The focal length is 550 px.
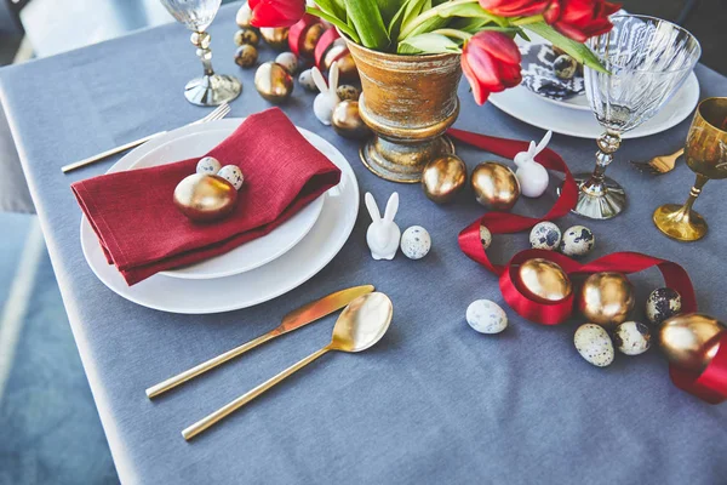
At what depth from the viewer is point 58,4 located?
1861 mm

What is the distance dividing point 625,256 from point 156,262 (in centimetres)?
40

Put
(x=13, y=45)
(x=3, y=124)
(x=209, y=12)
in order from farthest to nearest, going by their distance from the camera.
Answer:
1. (x=13, y=45)
2. (x=3, y=124)
3. (x=209, y=12)

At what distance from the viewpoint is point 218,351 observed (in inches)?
17.5

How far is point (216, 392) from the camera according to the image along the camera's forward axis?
0.42m

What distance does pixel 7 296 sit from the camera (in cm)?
105

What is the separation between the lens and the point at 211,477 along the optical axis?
375 mm

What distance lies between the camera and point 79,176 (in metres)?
0.60

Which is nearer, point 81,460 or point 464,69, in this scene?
point 464,69

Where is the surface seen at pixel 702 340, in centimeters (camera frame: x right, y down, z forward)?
(25, 7, 41)

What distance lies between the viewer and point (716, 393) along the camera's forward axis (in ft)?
1.30

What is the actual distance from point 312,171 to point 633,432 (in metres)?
0.33

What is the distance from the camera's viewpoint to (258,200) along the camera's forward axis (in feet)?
1.67

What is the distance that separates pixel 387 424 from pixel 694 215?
0.37 metres

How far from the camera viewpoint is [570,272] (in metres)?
0.49

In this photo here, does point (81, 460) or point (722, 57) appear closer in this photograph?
point (81, 460)

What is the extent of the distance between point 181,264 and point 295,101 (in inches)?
12.6

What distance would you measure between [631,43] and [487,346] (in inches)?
14.0

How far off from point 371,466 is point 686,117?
1.76ft

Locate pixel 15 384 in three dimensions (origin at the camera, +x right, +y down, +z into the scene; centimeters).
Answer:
(-57, 23, 91)

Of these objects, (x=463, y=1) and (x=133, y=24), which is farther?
(x=133, y=24)

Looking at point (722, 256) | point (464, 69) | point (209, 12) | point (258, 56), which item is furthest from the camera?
point (258, 56)

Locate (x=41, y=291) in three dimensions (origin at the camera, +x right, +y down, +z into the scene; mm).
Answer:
(-616, 94, 1058)
